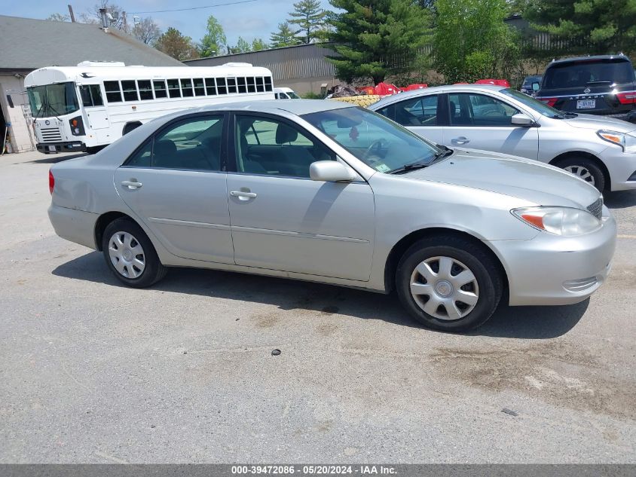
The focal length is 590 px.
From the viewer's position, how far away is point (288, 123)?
4.62m

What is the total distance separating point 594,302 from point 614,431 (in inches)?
68.0

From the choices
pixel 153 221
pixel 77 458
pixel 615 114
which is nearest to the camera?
pixel 77 458

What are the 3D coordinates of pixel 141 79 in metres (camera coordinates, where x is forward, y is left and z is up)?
(18.78, 5.63, 5.07)

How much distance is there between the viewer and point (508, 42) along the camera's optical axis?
98.7 feet

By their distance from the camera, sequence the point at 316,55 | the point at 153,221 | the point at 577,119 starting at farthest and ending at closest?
the point at 316,55 → the point at 577,119 → the point at 153,221

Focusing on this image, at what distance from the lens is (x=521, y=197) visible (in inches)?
153

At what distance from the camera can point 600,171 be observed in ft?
22.9

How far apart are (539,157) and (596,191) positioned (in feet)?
9.47

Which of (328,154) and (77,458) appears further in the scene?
(328,154)

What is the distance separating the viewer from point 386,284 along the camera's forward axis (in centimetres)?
429

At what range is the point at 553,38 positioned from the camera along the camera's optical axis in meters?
29.0

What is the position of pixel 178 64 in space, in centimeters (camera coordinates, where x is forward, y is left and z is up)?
(3246, 766, 959)

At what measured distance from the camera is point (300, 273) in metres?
4.62

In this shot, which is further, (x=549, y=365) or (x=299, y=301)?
(x=299, y=301)

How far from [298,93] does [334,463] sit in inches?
1679

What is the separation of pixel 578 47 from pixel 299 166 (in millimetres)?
27826

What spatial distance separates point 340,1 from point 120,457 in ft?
116

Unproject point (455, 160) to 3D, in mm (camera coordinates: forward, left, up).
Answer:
(4821, -1125, 641)

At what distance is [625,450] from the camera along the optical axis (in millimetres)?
2794

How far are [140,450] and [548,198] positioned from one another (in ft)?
9.69

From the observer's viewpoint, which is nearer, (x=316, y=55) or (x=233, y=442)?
(x=233, y=442)

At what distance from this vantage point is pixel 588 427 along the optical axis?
299 cm
